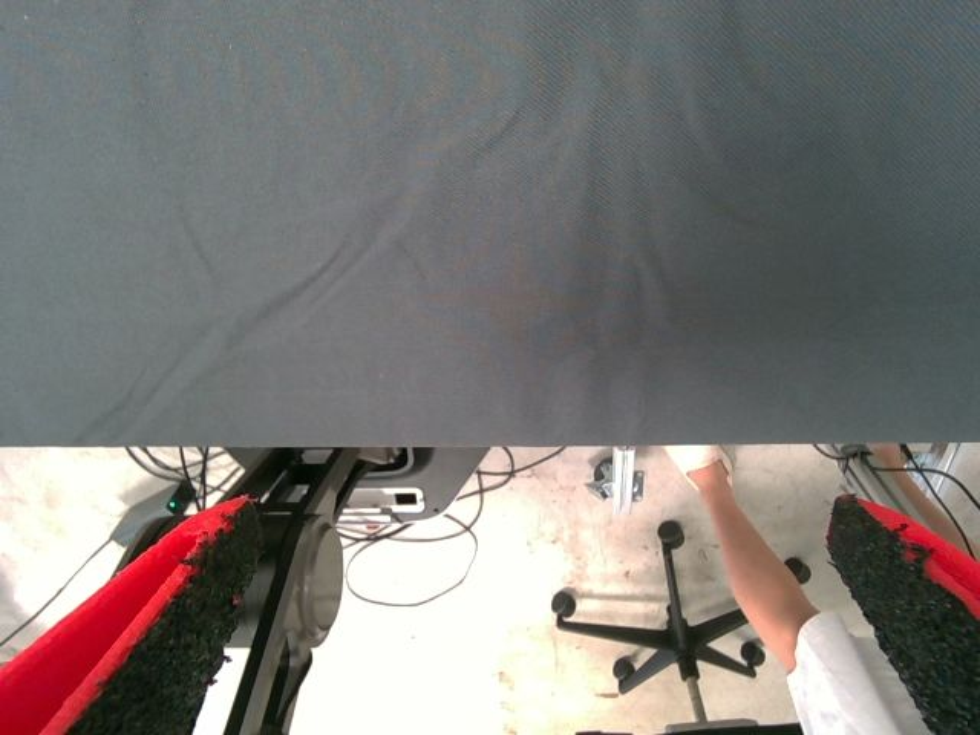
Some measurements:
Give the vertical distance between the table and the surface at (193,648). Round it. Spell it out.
Sixteen centimetres
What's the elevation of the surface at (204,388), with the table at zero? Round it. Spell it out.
Zero centimetres
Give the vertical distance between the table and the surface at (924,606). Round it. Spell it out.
Sixteen centimetres
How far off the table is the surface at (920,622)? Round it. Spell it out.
Sixteen centimetres
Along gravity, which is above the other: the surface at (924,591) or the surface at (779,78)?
The surface at (924,591)
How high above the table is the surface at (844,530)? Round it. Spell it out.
Fourteen centimetres
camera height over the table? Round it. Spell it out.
Twenty centimetres
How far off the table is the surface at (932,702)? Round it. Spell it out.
Sixteen centimetres
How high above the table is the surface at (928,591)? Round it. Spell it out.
Sixteen centimetres
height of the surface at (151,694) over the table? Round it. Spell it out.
Seventeen centimetres
